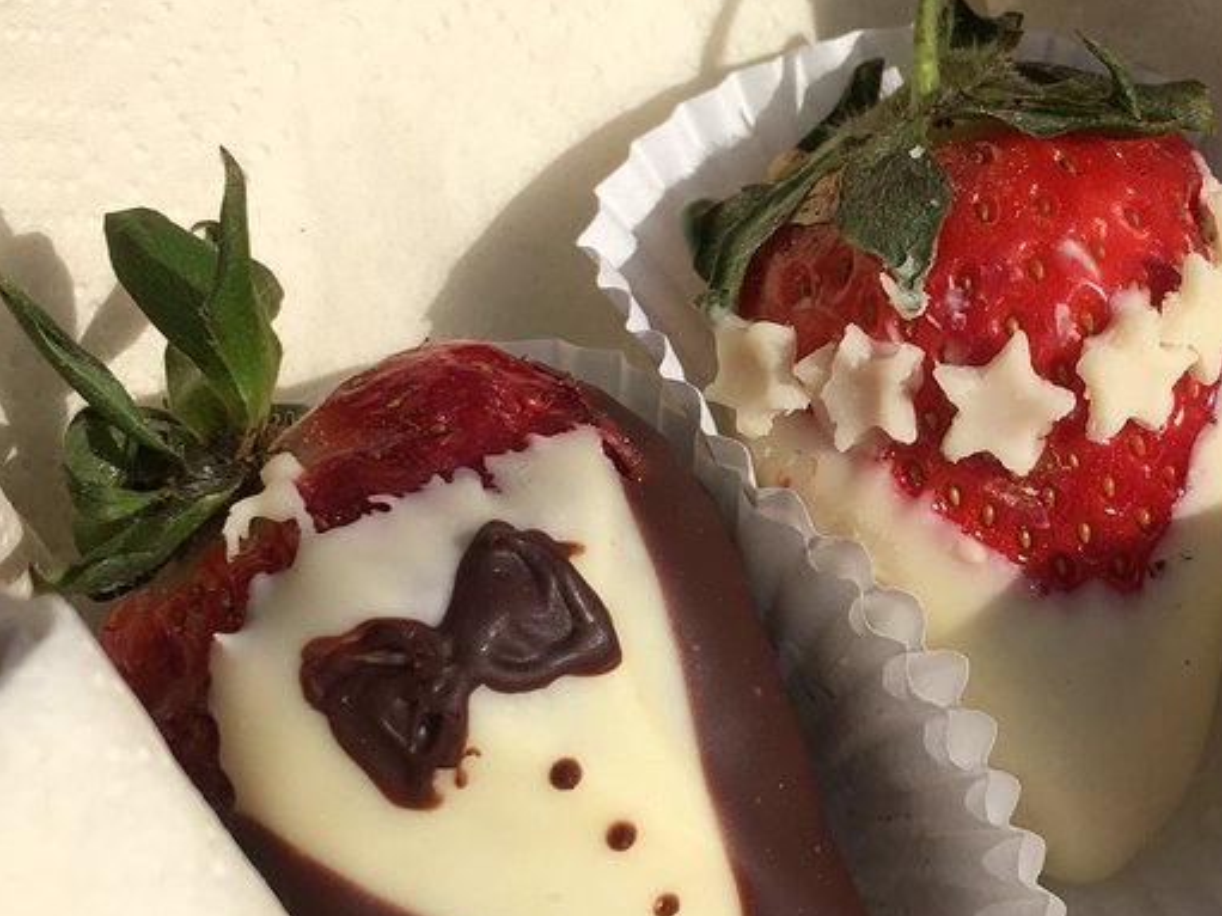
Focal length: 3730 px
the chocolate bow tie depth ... 19.5 cm
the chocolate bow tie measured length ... 1.5 cm
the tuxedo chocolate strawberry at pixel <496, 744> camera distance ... 19.5 cm
